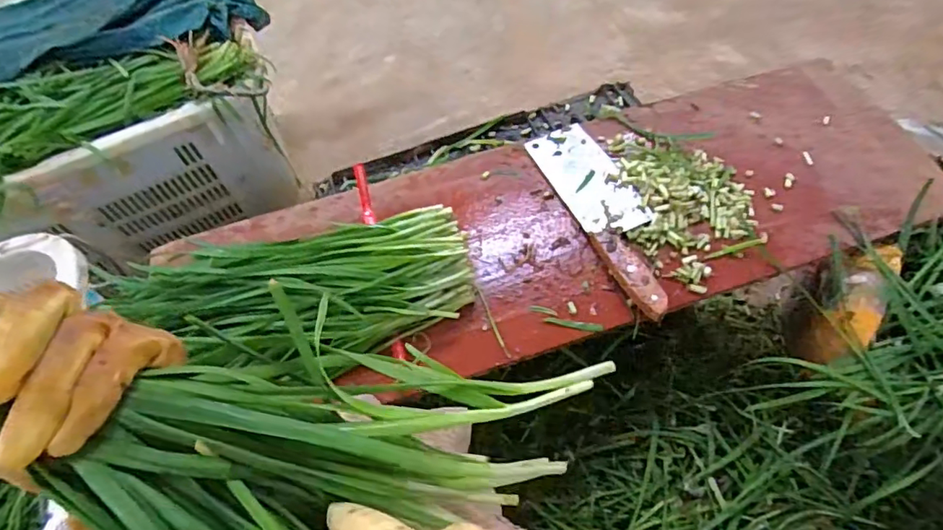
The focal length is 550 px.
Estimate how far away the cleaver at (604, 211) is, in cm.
62.8
